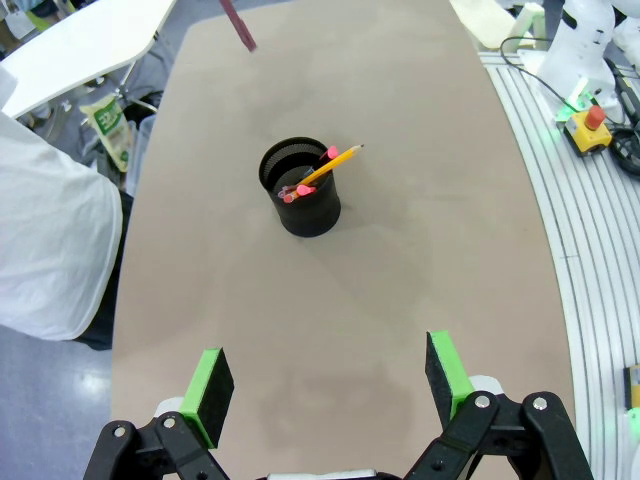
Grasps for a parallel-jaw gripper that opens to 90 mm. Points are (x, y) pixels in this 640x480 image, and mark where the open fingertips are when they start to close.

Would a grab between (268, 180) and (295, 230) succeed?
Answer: Yes

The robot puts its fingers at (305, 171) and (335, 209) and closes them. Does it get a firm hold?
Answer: Yes

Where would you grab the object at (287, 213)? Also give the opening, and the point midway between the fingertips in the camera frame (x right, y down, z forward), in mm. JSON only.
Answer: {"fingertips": [[309, 163], [342, 196]], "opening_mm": 57, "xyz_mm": [5, -75, 382]}

